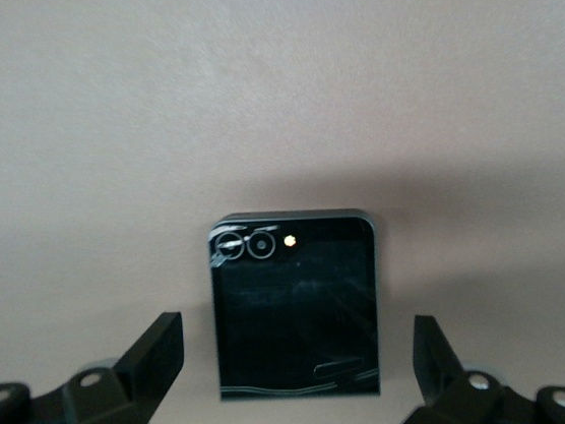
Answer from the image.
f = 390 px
From the fingertips, the distance to the black flip phone at (x=295, y=291) comes to 0.6 inches.
